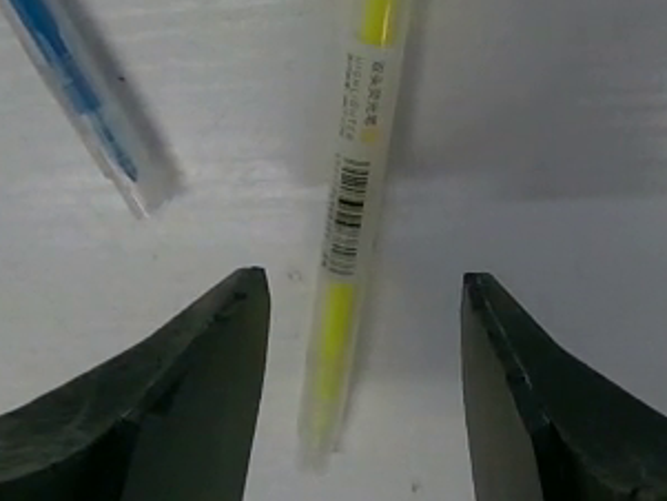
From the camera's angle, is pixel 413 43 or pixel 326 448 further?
pixel 326 448

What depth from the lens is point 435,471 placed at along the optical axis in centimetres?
20.0

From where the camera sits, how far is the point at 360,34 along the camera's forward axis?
14.6cm

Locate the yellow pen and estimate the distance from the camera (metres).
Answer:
[371,76], 0.150 metres

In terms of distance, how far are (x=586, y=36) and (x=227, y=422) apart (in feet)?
0.283

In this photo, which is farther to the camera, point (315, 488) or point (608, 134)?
point (315, 488)

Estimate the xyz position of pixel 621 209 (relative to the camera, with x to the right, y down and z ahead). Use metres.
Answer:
(0.054, -0.008, 0.161)

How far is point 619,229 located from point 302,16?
72mm

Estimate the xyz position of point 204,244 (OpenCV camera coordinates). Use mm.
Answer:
(-25, -1, 177)

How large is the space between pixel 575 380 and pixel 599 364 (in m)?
0.090

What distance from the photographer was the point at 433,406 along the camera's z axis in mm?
191

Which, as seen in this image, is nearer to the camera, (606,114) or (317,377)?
(606,114)

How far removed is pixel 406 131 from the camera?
0.159 m

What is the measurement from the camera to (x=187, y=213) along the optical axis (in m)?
0.174

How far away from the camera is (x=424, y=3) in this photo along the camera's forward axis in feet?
0.479

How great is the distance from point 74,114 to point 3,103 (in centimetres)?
1.7

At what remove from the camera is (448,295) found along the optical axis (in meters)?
0.176

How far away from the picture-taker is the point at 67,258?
18.3cm
